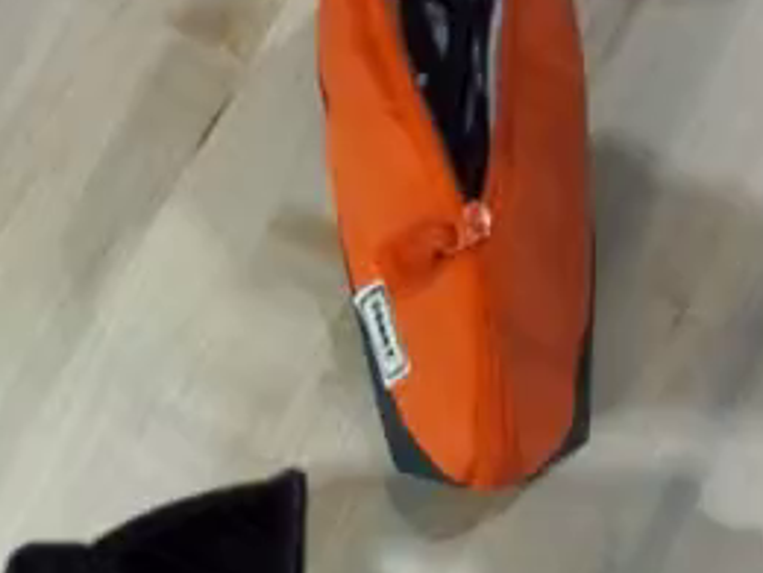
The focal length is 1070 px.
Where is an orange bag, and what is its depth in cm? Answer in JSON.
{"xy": [453, 86], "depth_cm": 40.8}
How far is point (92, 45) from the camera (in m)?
0.478
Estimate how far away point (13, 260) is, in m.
0.466
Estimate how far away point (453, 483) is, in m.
0.429
